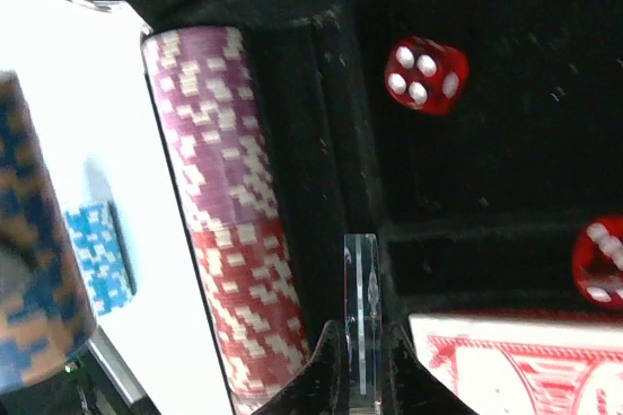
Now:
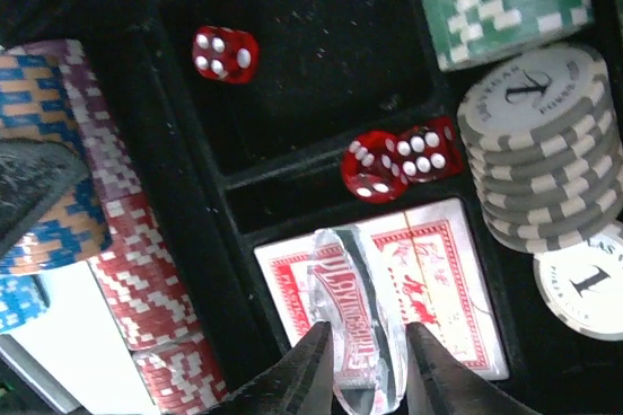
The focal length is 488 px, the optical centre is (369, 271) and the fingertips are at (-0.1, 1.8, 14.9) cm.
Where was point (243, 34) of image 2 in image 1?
[454, 53]
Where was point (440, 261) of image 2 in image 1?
out of view
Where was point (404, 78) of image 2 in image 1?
out of view
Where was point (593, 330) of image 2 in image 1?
out of view
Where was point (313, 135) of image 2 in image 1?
[516, 193]
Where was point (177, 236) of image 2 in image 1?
[309, 273]
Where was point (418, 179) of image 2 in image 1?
out of view
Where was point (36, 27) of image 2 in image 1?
[198, 10]
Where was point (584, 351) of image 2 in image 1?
out of view
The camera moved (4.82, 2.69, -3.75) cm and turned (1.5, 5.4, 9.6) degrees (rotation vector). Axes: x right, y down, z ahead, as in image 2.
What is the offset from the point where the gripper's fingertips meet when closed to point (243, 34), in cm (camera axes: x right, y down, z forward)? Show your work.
In image 1: (454, 53)
Lens distortion: small
Corrected for the turn = (454, 53) rotated by (-1.5, -5.4, -9.6) degrees = (371, 63)
Disparity in x = 371 - 243 = 128 px
Pixels from centre = 371 - 369 = 2 px
Depth = (focal length × move right - pixels from centre × move ahead) / disparity = (488 × 4.82 - 2 × (-3.75)) / 128 = (2352.16 - (-7.5)) / 128 = 2359.66 / 128 = 18.4 cm
Right of the camera = (x - centre x) × depth / focal length = (243 - 369) × 18.4 / 488 = -4.8 cm
Down from the camera = (y - centre y) × depth / focal length = (34 - 271) × 18.4 / 488 = -8.9 cm
Offset = (right, down, depth) - fingertips = (-4.8, -8.9, 18.4) - (-0.1, 1.8, 14.9) = (-4.7, -10.7, 3.5) cm
Between the fingers? no
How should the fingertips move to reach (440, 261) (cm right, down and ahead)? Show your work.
In image 1: out of view, so can't triangulate
Estimated depth ≈ 16.1 cm
Right of the camera = (x - centre x) × depth / focal length = (440 - 369) × 16.1 / 488 = 2.3 cm
Down from the camera = (y - centre y) × depth / focal length = (261 - 271) × 16.1 / 488 = -0.3 cm
Offset = (right, down, depth) - fingertips = (2.3, -0.3, 16.1) - (-0.1, 1.8, 14.9) = (2.4, -2.1, 1.2) cm
Between the fingers? no
